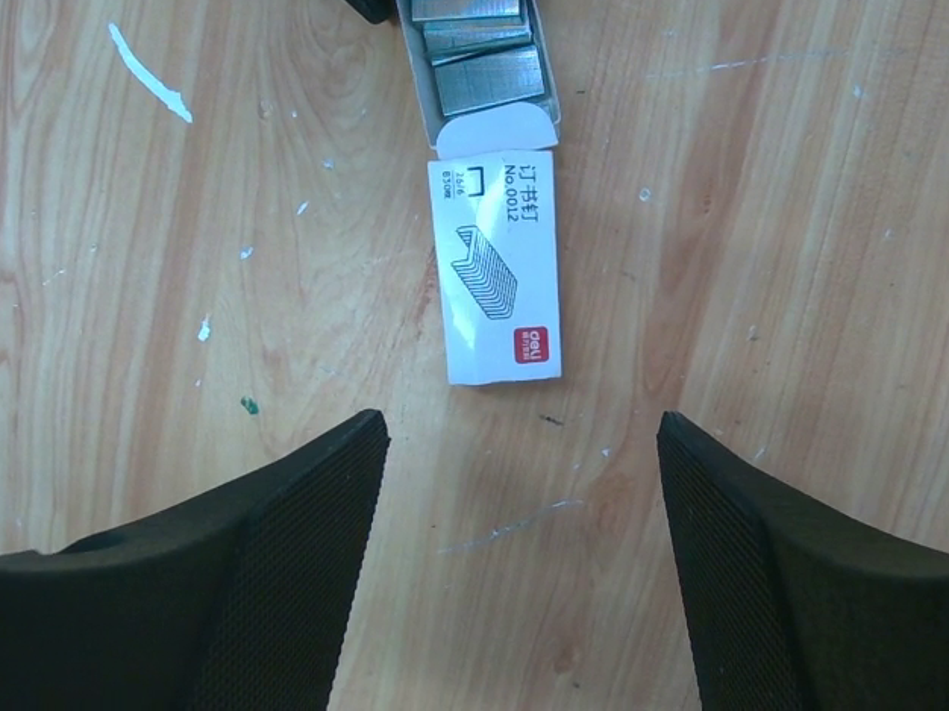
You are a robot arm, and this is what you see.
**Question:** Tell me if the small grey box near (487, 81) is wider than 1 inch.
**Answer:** No.

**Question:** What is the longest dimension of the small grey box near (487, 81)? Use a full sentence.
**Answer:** The estimate for the length of the small grey box near (487, 81) is 1.0 inches.

